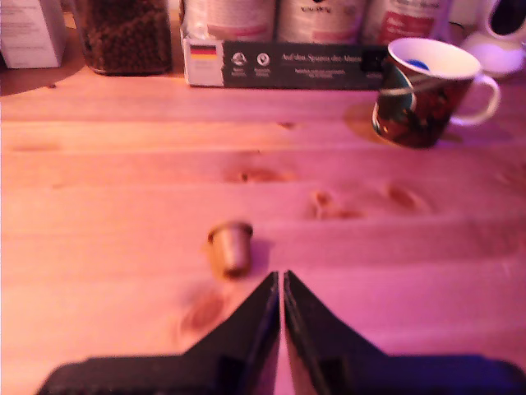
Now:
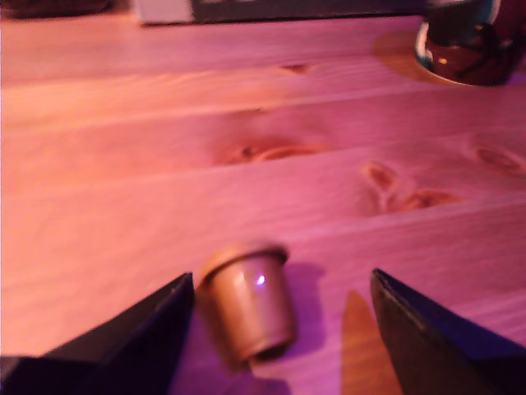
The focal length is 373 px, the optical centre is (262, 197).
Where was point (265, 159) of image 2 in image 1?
[255, 181]
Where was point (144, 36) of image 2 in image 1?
[191, 94]
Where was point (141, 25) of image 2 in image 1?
[190, 86]
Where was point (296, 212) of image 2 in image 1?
[266, 213]
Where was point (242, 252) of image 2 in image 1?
[229, 224]
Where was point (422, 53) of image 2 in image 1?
[374, 123]
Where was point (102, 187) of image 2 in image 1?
[159, 188]
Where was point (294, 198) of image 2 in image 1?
[267, 206]
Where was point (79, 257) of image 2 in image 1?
[146, 223]
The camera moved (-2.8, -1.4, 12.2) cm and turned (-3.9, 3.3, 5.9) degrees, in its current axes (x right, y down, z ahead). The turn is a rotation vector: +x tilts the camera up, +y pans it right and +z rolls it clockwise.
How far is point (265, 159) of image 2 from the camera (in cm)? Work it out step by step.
In image 1: (255, 181)
Lens distortion: small
With the camera's turn undone = (255, 181) rotated by (3.9, -3.3, -5.9) degrees = (230, 157)
Parallax in x = 230 - 265 = -35 px
Pixels from centre = 230 - 262 = -32 px
Depth = (focal length × move right - pixels from centre × move ahead) / parallax = (373 × (-2.8) - (-32) × 12.2) / (-35) = (-1044.4 - (-390.4)) / (-35) = -654 / (-35) = 18.7 cm
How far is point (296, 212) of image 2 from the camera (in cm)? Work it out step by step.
In image 1: (266, 213)
Lens distortion: small
With the camera's turn undone = (266, 213) rotated by (3.9, -3.3, -5.9) degrees = (245, 188)
Parallax in x = 245 - 296 = -51 px
Pixels from centre = 245 - 262 = -17 px
Depth = (focal length × move right - pixels from centre × move ahead) / parallax = (373 × (-2.8) - (-17) × 12.2) / (-51) = (-1044.4 - (-207.4)) / (-51) = -837 / (-51) = 16.4 cm
